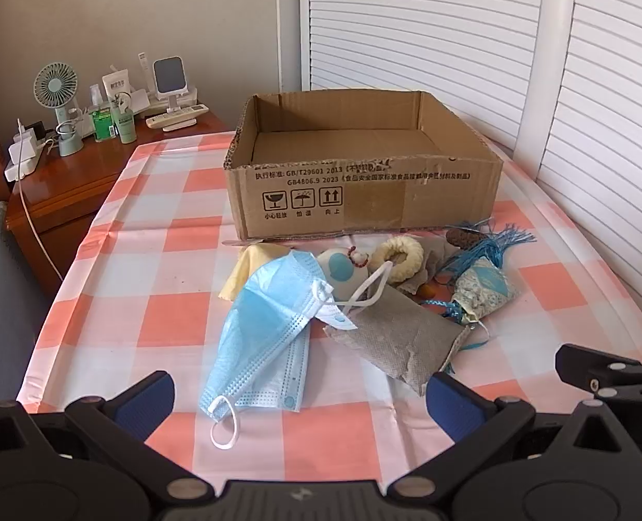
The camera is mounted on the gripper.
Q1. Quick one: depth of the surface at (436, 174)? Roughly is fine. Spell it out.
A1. thirty-three centimetres

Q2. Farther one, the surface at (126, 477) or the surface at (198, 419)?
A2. the surface at (198, 419)

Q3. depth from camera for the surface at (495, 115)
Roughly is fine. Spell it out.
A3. fifty-eight centimetres

